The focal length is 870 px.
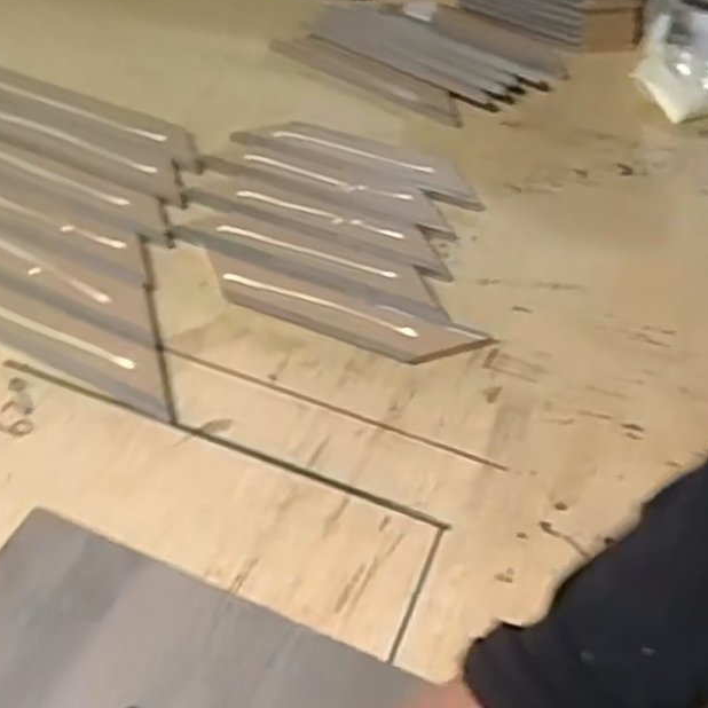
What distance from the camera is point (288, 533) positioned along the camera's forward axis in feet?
1.627

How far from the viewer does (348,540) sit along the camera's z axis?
494mm

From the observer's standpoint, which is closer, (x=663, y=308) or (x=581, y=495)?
(x=581, y=495)

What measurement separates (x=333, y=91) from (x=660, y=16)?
1.128 feet

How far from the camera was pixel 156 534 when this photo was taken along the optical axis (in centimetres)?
49.3

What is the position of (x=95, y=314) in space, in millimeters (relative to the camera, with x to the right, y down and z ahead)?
(-178, -27, 590)

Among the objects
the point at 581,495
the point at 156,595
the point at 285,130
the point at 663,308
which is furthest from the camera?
the point at 285,130

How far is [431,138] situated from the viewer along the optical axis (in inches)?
29.56

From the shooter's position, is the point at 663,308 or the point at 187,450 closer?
the point at 187,450

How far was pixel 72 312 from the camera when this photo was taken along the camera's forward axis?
59.2 centimetres

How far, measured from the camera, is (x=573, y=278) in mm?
641

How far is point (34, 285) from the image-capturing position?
0.607m

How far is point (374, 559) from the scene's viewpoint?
1.590 feet

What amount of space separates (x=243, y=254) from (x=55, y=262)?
0.136 metres

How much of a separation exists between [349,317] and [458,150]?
0.226 metres

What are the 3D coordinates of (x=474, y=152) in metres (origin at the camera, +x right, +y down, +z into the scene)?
(0.104, -0.173, 0.737)

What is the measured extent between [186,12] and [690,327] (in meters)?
0.619

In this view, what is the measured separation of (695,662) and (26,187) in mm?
571

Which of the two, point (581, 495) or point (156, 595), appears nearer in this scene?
point (156, 595)

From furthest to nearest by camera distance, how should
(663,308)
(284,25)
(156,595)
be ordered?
(284,25), (663,308), (156,595)

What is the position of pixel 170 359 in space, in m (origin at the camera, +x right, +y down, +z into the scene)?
(-0.122, 0.003, 0.573)

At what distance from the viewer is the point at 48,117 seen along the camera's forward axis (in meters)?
0.744

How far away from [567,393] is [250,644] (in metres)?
0.256
